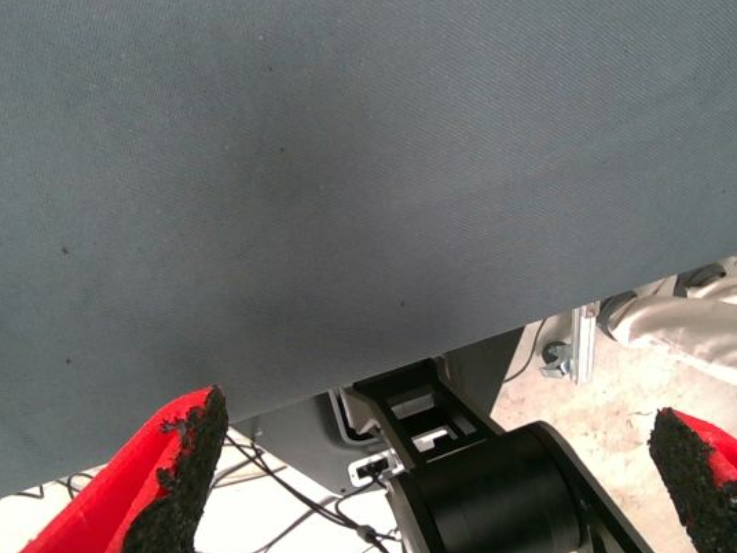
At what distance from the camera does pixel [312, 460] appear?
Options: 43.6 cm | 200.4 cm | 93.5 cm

93.5 cm

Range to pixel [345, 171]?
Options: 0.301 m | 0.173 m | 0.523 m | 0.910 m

0.173 m

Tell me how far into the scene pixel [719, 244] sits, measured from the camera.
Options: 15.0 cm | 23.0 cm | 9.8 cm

23.0 cm

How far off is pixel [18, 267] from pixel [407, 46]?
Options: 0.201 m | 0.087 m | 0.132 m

0.132 m

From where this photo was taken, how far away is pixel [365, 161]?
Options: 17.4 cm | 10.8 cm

17.4 cm

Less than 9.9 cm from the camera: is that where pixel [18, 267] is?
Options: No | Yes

No

